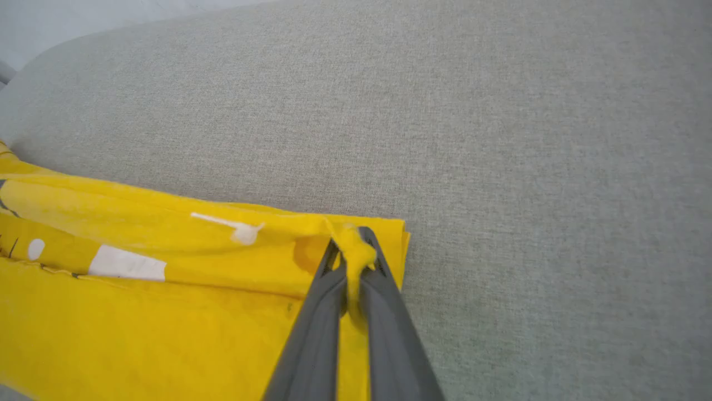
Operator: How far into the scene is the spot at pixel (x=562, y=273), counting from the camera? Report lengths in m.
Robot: 0.134 m.
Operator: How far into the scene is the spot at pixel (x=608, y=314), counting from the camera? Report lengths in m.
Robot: 0.124 m.
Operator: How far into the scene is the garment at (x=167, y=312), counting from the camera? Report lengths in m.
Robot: 0.158 m.
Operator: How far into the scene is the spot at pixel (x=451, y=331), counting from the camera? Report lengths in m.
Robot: 0.135 m.
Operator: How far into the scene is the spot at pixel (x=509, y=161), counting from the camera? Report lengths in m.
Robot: 0.165 m.
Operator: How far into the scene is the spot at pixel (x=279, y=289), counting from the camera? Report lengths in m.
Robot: 0.149 m.
